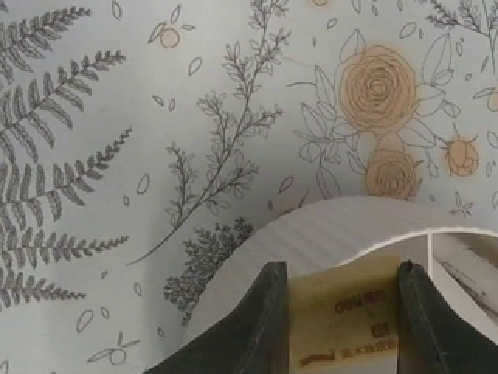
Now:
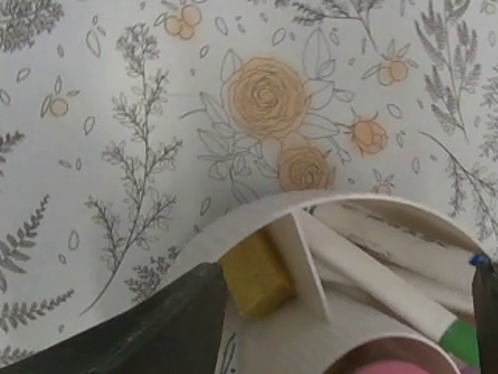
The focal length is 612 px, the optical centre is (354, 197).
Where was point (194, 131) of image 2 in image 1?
[298, 103]
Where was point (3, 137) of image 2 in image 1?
[103, 53]
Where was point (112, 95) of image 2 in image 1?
[227, 41]
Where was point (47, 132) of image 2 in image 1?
[149, 61]
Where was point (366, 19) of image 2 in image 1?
[494, 38]
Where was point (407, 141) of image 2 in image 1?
[495, 173]
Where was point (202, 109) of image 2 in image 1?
[312, 83]
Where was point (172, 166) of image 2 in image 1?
[266, 134]
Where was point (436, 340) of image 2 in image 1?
out of view
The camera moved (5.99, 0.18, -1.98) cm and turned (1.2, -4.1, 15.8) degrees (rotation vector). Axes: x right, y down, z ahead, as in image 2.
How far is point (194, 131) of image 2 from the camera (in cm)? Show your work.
Match in image 1: (298, 103)
Lens distortion: small
Without the rotation = (298, 103) rotated by (-1.2, 4.1, -15.8) degrees = (320, 129)
Parallax in x = 320 - 194 = 126 px
Pixels from centre = 320 - 354 = -34 px
Depth = (focal length * move right - pixels from centre * move ahead) / parallax = (612 * 5.99 - (-34) * (-1.98)) / 126 = (3665.88 - 67.32) / 126 = 3598.56 / 126 = 28.6 cm
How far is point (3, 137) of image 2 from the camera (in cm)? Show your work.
Match in image 1: (103, 53)
Lens distortion: small
Without the rotation = (103, 53) rotated by (-1.2, 4.1, -15.8) degrees = (126, 136)
Parallax in x = 126 - 3 = 123 px
Pixels from centre = 126 - 354 = -228 px
Depth = (focal length * move right - pixels from centre * move ahead) / parallax = (612 * 5.99 - (-228) * (-1.98)) / 123 = (3665.88 - 451.44) / 123 = 3214.44 / 123 = 26.1 cm
